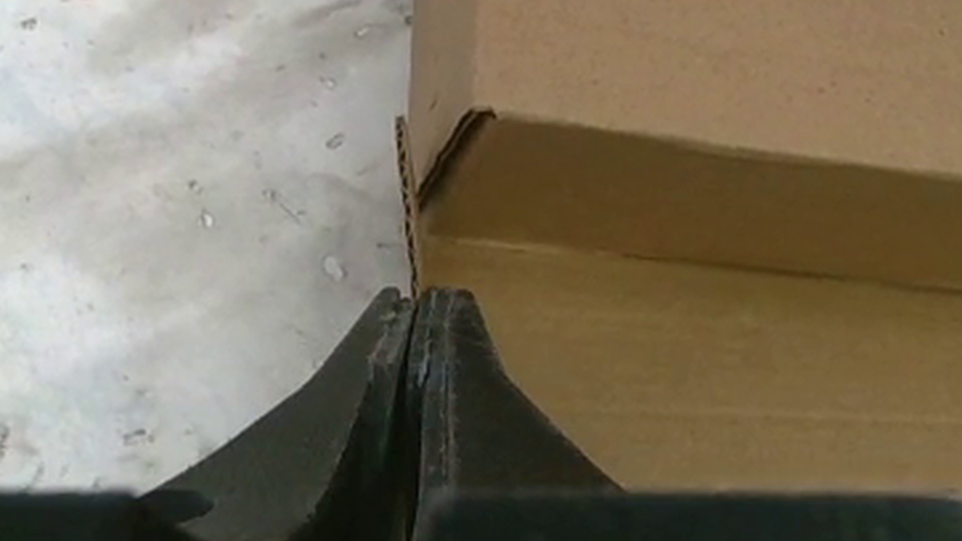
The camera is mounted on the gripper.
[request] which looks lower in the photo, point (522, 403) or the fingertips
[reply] point (522, 403)
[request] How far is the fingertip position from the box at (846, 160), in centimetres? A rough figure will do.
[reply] ~7cm
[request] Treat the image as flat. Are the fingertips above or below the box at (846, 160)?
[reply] below
